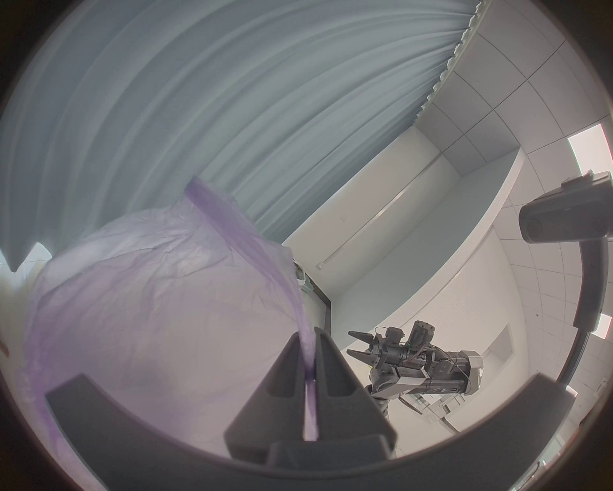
The z-distance from the camera to the spot at pixel (386, 115) is 1.10 m.
From the viewpoint of this photo, the spot at pixel (336, 321) is 1.57 m away.
Taking depth into account, the spot at pixel (386, 115) and the spot at pixel (422, 122) are 1.18 m apart.
Between the spot at pixel (367, 258) and the spot at pixel (390, 337), the nearer to the camera turns out to be the spot at pixel (390, 337).
From the viewpoint of this photo, the spot at pixel (414, 139) is 1.82 m away.
The spot at pixel (350, 268) has a depth from the camera of 2.18 m.
Measured from the camera, the spot at pixel (422, 122) is 1.62 m away.
